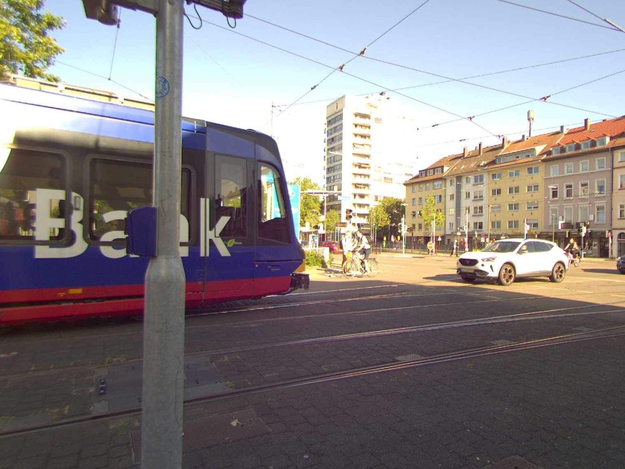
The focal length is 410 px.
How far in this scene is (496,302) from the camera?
845cm

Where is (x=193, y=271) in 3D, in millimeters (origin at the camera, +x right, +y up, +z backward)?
(-1949, -588, -6827)

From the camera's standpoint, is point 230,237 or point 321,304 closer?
point 230,237

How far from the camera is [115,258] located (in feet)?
20.4

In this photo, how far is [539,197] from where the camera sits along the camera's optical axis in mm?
61366

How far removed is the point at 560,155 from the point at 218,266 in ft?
215

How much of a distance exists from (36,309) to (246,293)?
3.04m

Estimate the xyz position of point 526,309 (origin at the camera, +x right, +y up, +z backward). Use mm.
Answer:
(4162, -1403, -7598)

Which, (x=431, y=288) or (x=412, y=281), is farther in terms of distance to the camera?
(x=412, y=281)

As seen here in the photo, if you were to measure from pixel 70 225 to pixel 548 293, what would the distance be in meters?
10.6

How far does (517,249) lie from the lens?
43.3 feet

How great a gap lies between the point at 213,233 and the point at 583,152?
6410 centimetres

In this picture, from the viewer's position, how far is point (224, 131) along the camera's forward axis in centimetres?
715

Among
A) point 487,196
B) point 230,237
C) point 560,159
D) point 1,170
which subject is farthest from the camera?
point 487,196

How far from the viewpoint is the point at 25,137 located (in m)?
5.70

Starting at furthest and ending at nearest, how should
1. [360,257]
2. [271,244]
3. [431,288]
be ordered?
1. [360,257]
2. [431,288]
3. [271,244]

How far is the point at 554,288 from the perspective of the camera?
11000 mm

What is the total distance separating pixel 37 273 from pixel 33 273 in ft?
0.14

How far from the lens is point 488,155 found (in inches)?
2868

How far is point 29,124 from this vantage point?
576cm

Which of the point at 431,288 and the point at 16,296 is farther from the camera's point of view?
the point at 431,288

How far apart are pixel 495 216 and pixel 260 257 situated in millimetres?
69656

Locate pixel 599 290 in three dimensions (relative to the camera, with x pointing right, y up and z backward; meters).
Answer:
(8.08, -1.50, -10.83)
